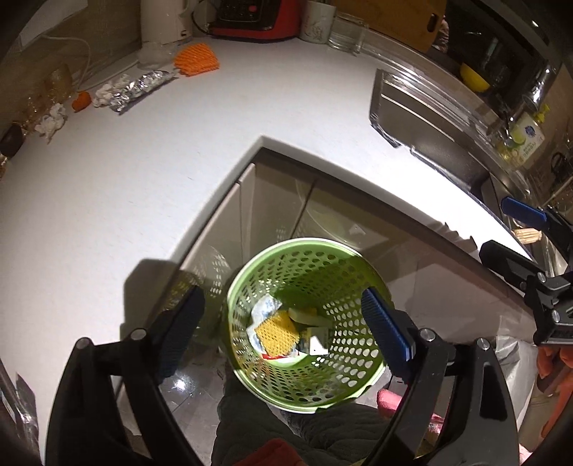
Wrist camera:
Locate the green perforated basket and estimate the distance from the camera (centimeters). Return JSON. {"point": [362, 376], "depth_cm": 28.7}
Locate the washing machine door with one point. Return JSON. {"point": null}
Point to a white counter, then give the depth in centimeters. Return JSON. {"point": [107, 179], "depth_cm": 16.8}
